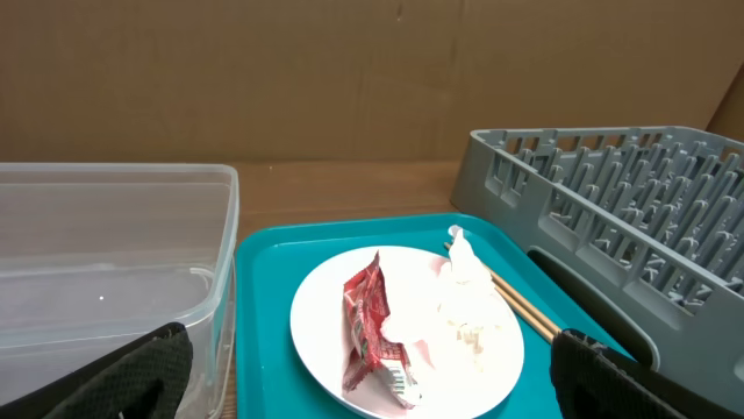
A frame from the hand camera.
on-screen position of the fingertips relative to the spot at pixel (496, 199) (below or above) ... Below.
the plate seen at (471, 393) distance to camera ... 26.7 centimetres.
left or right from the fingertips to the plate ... Right.
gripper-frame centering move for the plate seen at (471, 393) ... 7.1 centimetres to the right, 16.2 centimetres down.
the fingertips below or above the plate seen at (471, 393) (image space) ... Above.
